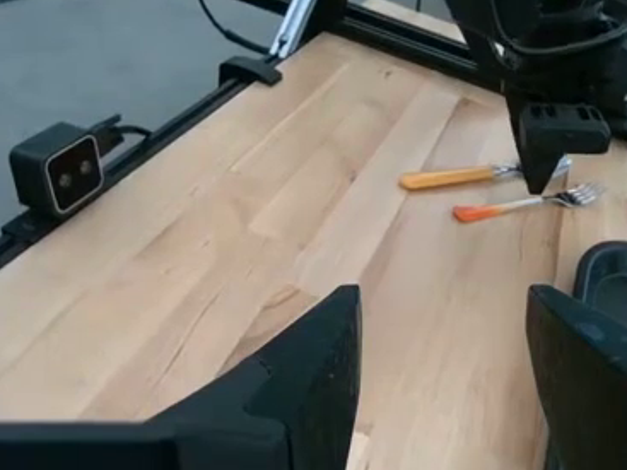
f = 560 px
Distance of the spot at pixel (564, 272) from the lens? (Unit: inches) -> 17.0 inches.
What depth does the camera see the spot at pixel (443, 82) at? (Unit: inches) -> 25.8 inches.
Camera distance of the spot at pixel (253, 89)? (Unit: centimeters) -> 57.2 centimeters.
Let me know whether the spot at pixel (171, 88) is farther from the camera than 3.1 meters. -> Nope.
